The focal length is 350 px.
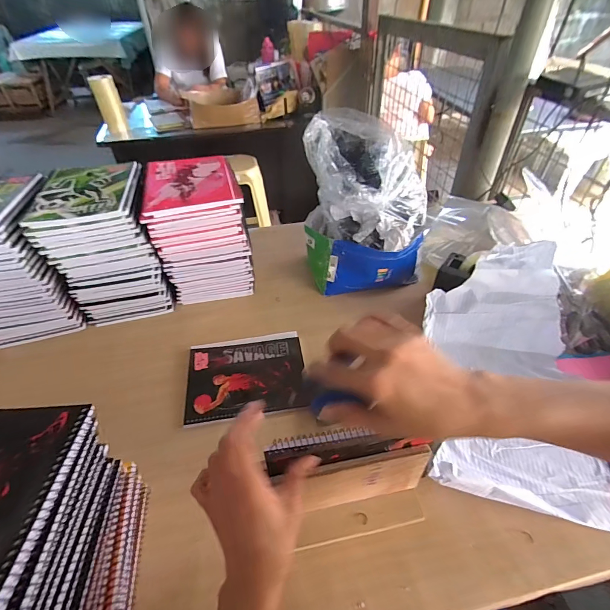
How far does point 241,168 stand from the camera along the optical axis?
6.650ft

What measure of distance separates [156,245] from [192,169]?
17.5 cm

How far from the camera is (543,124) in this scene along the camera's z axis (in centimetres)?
84.7

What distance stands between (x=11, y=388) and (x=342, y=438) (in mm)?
540

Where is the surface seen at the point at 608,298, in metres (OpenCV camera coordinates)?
(0.579, -0.013, 0.662)

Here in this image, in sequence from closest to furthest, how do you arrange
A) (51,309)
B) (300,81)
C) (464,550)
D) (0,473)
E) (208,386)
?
(0,473)
(464,550)
(208,386)
(51,309)
(300,81)

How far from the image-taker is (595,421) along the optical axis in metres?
0.27

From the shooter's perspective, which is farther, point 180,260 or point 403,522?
point 180,260

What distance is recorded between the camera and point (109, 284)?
66.4 cm

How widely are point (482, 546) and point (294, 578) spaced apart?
0.737 feet

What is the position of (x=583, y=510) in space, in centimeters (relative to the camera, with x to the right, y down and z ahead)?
(34.9, 25.7, 43.4)

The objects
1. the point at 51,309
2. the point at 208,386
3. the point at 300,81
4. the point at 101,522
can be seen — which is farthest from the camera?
the point at 300,81

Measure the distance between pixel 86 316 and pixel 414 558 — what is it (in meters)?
0.69

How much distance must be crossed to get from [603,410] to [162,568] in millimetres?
473

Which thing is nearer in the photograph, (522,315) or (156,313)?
(522,315)

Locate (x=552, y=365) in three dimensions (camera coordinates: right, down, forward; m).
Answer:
(0.433, 0.106, 0.606)

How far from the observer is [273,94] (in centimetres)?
228.1

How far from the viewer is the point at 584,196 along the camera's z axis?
0.77 meters

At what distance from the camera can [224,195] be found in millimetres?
592

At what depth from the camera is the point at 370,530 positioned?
16.35 inches

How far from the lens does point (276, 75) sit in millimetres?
2265

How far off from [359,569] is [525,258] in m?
0.53

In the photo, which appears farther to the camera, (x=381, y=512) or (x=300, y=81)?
(x=300, y=81)
